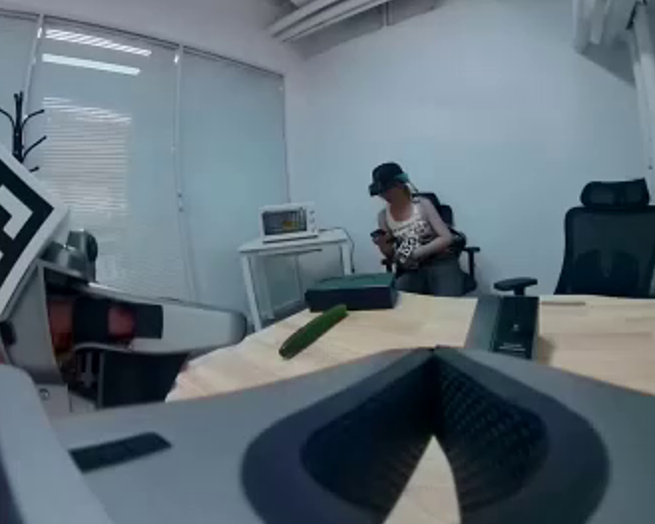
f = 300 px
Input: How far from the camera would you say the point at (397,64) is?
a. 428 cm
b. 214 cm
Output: b
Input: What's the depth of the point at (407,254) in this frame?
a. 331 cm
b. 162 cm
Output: b
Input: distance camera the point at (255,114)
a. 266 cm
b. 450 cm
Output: a
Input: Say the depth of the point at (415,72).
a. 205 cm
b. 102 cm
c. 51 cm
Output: a
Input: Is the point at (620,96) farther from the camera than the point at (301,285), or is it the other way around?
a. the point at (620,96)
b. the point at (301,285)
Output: b
